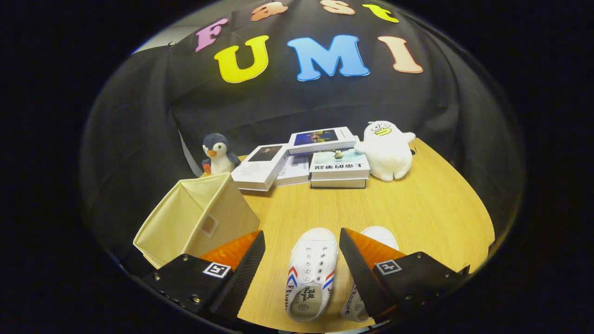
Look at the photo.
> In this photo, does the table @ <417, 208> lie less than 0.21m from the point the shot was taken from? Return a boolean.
false
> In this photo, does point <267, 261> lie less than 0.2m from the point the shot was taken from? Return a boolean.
false
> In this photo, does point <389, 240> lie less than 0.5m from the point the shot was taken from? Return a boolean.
true
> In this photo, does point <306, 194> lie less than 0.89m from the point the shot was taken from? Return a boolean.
true
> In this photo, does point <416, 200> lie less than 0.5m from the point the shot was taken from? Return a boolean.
true
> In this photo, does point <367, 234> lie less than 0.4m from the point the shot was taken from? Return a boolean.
true
